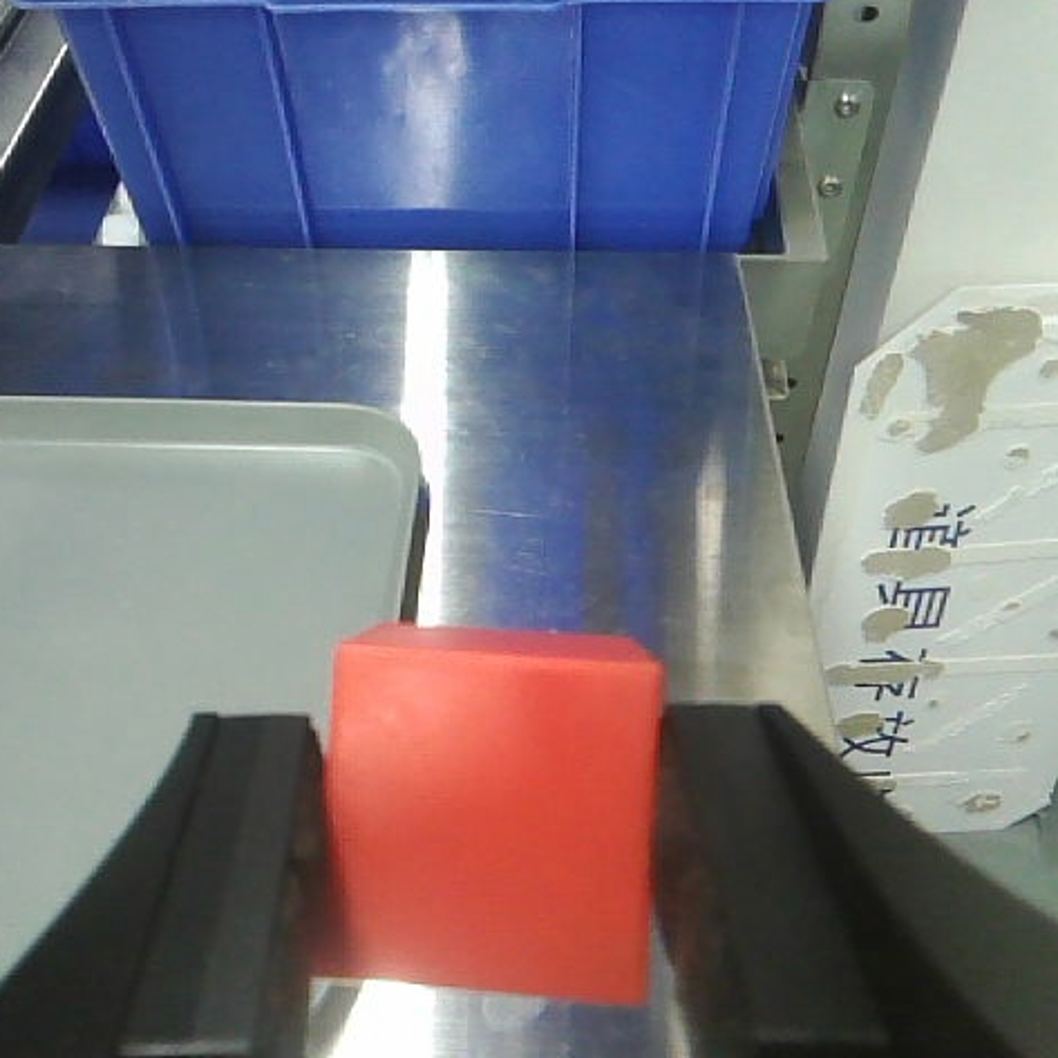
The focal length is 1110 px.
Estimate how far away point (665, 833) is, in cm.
10.3
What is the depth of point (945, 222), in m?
0.778
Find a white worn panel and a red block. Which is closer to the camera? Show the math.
White worn panel: at (1023, 564), depth ≈ 96.0 cm
Red block: at (486, 804), depth ≈ 10.5 cm
Depths: 10.5 < 96.0
Closer: red block
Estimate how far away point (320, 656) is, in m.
0.365
